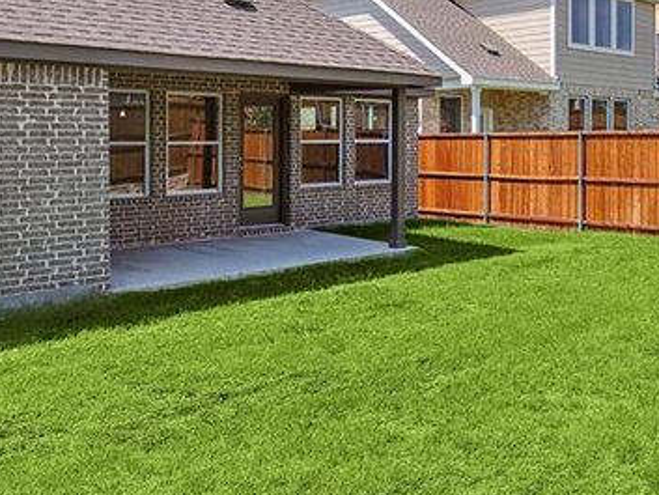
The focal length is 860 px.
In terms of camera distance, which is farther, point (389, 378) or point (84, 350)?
point (84, 350)

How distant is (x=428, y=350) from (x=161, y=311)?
3.32m

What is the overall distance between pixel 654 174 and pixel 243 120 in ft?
23.2

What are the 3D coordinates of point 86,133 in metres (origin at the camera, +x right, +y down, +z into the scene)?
(-2.59, -1.29, 9.97)

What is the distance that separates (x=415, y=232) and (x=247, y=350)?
8231 millimetres

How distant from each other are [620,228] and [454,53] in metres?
7.72

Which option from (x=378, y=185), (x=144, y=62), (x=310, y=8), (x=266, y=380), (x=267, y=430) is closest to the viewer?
(x=267, y=430)

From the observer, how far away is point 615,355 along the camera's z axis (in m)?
6.99

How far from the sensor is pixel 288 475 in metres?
5.10

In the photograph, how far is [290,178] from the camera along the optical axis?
51.0 feet

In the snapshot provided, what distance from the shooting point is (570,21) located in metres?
22.3

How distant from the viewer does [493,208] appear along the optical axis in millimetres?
17075

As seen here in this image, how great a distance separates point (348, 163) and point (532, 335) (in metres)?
9.23

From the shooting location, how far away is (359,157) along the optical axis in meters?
16.7

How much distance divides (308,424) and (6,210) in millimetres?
5117

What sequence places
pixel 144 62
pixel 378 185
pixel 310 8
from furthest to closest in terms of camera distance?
1. pixel 378 185
2. pixel 310 8
3. pixel 144 62

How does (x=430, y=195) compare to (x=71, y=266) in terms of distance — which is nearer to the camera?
(x=71, y=266)

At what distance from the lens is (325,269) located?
37.9 ft

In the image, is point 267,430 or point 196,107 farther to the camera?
point 196,107

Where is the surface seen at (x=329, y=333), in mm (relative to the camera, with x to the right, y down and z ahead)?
(41, 770, 8210)

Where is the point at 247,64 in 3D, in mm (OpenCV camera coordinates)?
(-977, -2268, 10719)

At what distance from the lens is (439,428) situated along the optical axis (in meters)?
5.64

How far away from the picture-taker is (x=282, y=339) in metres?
8.09
